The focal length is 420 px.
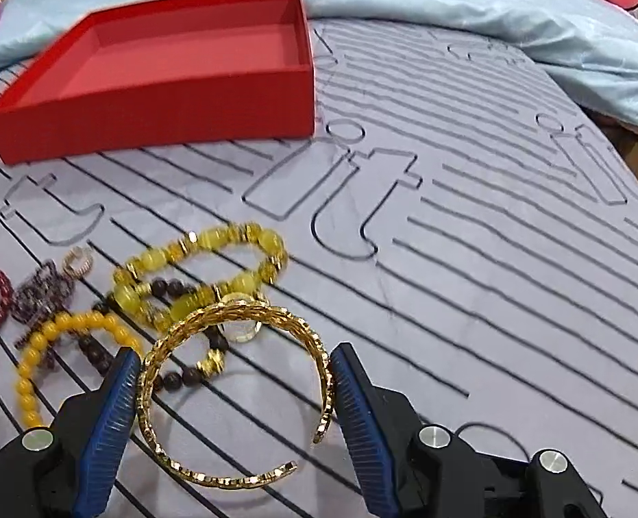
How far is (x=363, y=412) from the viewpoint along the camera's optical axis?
0.090 m

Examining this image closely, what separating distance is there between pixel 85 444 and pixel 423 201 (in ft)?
0.683

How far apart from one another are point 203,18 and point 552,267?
41.4cm

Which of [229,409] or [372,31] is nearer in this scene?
[229,409]

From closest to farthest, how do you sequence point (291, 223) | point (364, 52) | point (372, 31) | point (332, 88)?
point (291, 223), point (332, 88), point (364, 52), point (372, 31)

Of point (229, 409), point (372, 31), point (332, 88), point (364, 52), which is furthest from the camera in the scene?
point (372, 31)

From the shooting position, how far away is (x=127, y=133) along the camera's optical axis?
0.822 ft

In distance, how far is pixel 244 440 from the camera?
0.490 ft

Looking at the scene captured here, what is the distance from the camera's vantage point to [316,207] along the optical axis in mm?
230

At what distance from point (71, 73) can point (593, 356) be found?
0.483m

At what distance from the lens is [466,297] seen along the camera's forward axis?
19.4cm

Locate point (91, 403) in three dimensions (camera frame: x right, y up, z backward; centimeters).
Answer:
(-4.9, -3.3, -8.1)

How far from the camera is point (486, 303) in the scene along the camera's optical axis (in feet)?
0.627

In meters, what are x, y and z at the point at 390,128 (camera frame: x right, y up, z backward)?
(0.052, 0.088, -0.280)

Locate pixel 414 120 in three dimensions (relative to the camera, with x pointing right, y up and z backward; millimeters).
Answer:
(71, 97, -289)

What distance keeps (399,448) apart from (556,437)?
0.384 feet

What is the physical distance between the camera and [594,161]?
10.61 inches

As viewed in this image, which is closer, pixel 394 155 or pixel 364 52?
pixel 394 155

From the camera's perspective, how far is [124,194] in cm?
23.4

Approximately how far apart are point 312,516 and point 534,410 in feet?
0.327

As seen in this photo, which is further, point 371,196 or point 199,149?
point 199,149

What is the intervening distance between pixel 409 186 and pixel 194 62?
248 millimetres

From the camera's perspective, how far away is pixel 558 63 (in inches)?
17.61
